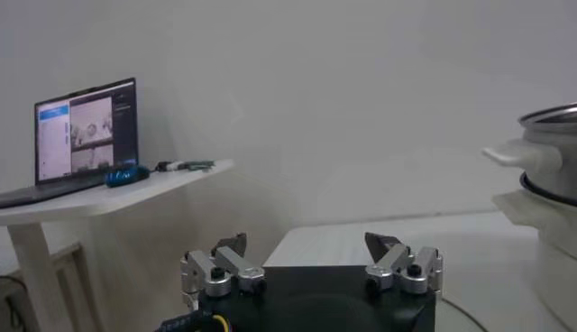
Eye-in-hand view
Operator: Need to know if the laptop near [87, 131] is further from the camera than pixel [547, 57].
1. Yes
2. No
Robot: 1
Operator: Give the 3D distance separating the laptop near [87, 131] and pixel [393, 32].
1. 479 mm
2. 185 mm
3. 298 mm
4. 771 mm
Robot: 4
Operator: Can you estimate how far pixel [558, 14] is from pixel [306, 27]?
1. 315 mm
2. 722 mm
3. 208 mm
4. 477 mm
Robot: 4
Operator: Depth of pixel [399, 96] from the viewer?
1. 1196 mm
2. 647 mm
3. 4089 mm
4. 2211 mm
Robot: 2
